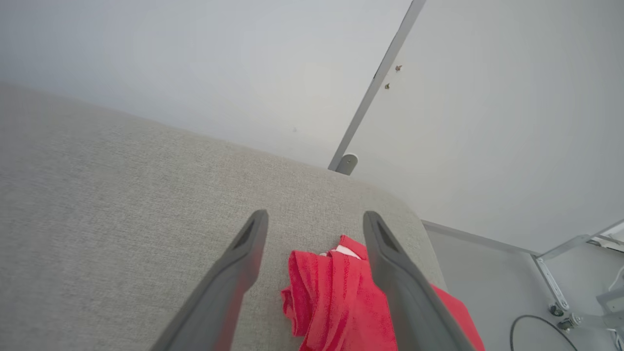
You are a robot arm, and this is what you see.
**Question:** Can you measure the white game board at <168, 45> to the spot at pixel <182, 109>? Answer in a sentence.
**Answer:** The camera can't see the white game board from here.

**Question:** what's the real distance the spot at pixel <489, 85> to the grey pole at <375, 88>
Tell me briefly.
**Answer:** 26.5 cm

